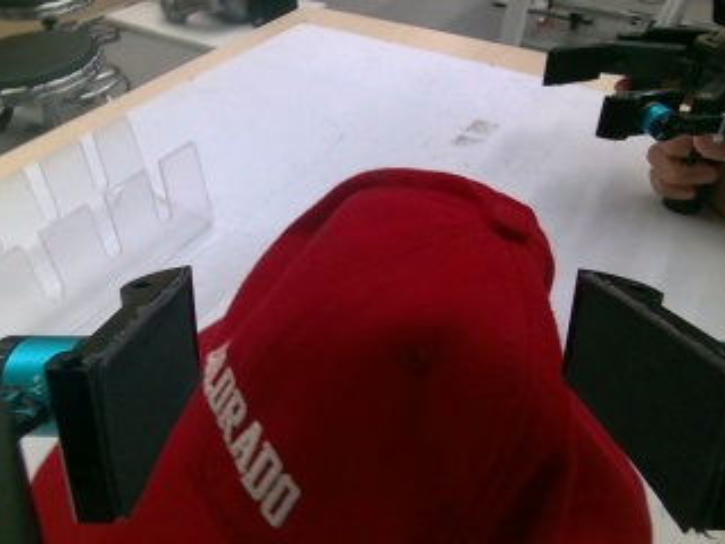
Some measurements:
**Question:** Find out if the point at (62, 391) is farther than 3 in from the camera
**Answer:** No

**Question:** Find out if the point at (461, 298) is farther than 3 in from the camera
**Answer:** Yes

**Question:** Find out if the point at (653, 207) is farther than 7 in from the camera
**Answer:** Yes

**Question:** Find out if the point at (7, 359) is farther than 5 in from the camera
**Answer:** No

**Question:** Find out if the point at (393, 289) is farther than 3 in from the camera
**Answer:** Yes

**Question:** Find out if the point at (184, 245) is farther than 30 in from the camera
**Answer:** No

